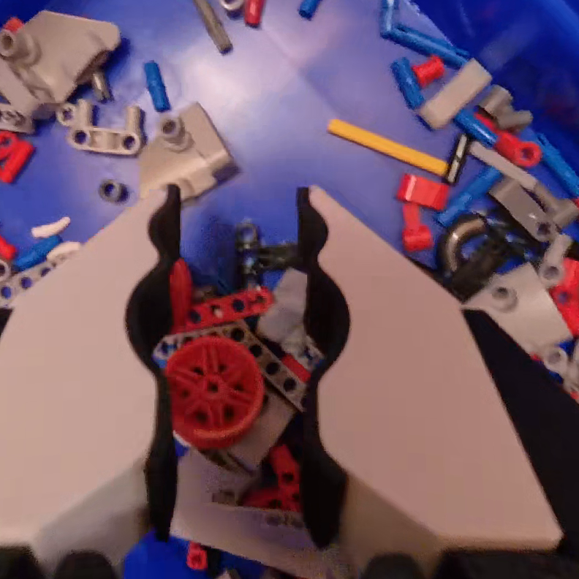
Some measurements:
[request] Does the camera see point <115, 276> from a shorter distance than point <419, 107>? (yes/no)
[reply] yes
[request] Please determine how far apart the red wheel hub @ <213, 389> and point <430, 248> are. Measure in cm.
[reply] Estimated: 8.3 cm.
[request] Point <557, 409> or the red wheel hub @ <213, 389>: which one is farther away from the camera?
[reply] The red wheel hub @ <213, 389>, I'd say.
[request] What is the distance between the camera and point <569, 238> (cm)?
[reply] 19.0 cm or so.
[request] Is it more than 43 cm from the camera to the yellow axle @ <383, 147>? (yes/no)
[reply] no
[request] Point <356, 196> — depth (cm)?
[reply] About 19.4 cm from the camera.
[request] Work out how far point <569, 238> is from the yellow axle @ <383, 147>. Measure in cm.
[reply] ~6.4 cm
